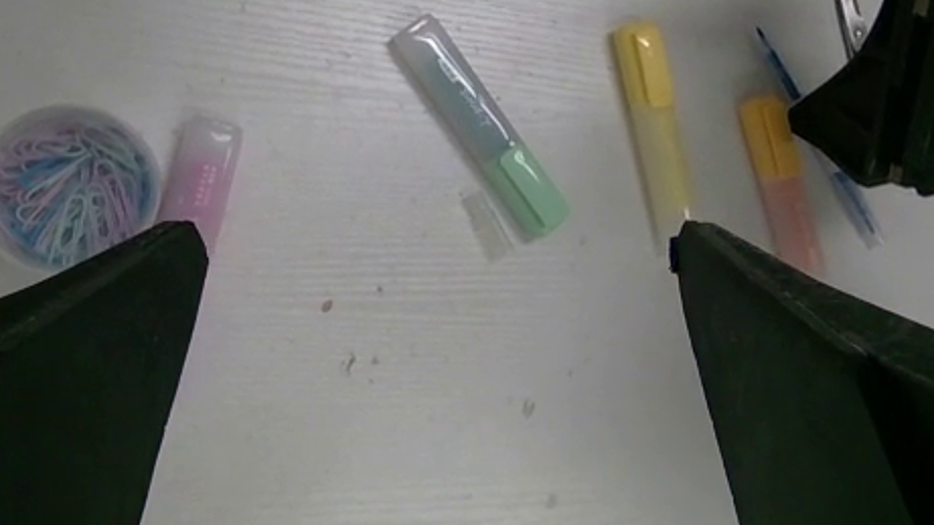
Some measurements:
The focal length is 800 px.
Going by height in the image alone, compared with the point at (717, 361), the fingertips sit higher.
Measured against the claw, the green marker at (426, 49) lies left.
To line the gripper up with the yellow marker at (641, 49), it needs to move 92 mm to the right.
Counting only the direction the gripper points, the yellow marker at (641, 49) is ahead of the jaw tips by 208 mm.
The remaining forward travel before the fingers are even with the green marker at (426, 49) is 184 mm.
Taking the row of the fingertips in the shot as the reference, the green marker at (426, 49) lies above it.
